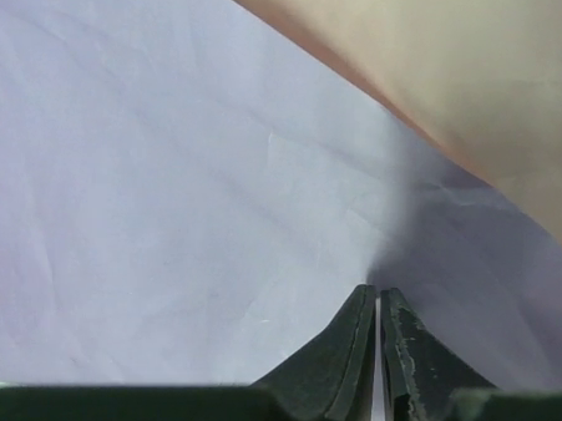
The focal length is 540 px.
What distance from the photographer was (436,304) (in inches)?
5.46

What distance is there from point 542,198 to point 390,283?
4.7cm

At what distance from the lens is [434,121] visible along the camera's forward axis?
13.1 cm

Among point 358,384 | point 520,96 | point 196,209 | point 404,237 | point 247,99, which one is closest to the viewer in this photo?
point 358,384

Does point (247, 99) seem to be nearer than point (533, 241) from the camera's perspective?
No

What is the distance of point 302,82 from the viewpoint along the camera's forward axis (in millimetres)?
150

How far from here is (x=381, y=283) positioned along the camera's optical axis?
148mm

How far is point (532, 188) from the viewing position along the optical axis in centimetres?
12.0

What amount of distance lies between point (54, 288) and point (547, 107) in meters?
0.203

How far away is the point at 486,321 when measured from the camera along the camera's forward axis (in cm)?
13.2

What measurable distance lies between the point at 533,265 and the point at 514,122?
35mm

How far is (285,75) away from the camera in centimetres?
15.2

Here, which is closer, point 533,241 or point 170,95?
point 533,241

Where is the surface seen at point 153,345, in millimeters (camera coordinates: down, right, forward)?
(50, -46, 210)

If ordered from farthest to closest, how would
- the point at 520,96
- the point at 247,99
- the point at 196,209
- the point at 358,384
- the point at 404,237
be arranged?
the point at 196,209
the point at 247,99
the point at 404,237
the point at 520,96
the point at 358,384

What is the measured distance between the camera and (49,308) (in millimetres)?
244

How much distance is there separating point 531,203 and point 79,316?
7.26 inches

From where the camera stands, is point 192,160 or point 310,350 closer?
point 310,350

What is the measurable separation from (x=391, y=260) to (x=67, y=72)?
13.3 centimetres

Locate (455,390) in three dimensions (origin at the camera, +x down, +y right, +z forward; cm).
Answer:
(2.6, 2.5, 7.4)

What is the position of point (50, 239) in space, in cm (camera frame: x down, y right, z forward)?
(1.2, -8.9, 23.2)

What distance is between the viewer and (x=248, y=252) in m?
0.175

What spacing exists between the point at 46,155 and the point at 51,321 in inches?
2.84
